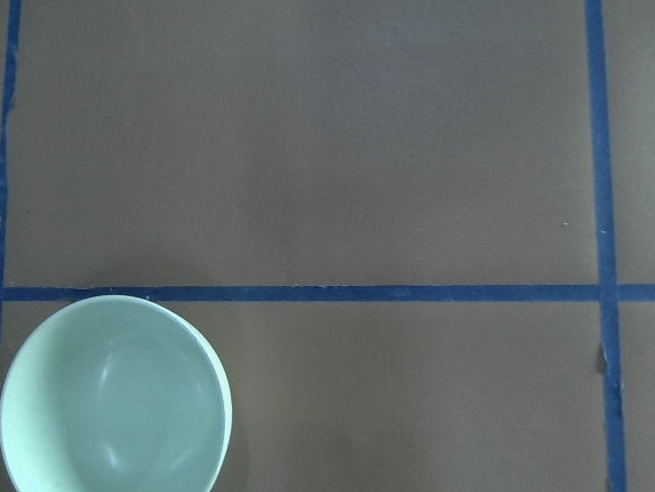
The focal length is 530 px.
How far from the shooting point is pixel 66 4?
382mm

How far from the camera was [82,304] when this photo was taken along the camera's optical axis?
30.5 cm

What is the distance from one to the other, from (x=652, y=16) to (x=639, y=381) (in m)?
0.221

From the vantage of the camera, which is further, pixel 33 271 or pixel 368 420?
pixel 33 271

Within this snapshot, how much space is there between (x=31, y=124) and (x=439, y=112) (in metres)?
0.286

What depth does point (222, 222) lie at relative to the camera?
0.351 metres

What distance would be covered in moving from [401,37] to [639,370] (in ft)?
0.821

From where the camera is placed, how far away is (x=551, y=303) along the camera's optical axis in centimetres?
31.8

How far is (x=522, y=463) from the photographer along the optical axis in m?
0.312

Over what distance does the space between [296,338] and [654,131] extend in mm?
252

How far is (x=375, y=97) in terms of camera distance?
34.4 cm

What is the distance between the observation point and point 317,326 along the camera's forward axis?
336 mm

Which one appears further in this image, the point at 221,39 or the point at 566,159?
the point at 221,39

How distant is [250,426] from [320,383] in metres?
0.053

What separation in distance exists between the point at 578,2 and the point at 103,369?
382 millimetres

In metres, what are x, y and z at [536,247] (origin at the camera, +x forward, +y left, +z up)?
(0.322, -0.127, -0.001)

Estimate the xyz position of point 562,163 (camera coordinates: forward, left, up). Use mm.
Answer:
(324, -144, 51)

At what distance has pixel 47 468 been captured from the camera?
31.7 cm

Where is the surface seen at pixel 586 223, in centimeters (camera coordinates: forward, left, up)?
(31.9, -15.6, 1.3)

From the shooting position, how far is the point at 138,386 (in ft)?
1.123
